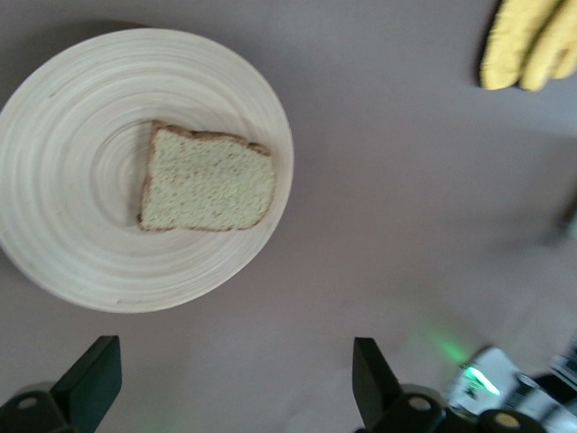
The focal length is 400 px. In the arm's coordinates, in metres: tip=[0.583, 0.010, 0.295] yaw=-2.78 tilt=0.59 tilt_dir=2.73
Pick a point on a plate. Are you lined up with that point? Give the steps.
Plate: pixel (55, 166)
Where the gripper would land: (125, 151)
Error right in the image: about -0.065 m
Error up in the image: about 0.001 m
Image right, in the arm's axes = (cos(yaw), sin(yaw)) = (cos(-2.78), sin(-2.78)) = (-0.935, -0.354)
Image up, in the arm's axes = (-sin(yaw), cos(yaw)) = (0.354, -0.935)
Move = error right * image right + error up * image up = -0.065 * (-0.935, -0.354) + 0.001 * (0.354, -0.935) = (0.061, 0.022) m
New position = tip + move = (0.583, 0.010) + (0.061, 0.022) = (0.644, 0.032) m
Length of the move = sqrt(0.061^2 + 0.022^2) = 0.065 m
Lined up (within 0.02 m)? 0.065 >= 0.02, so no
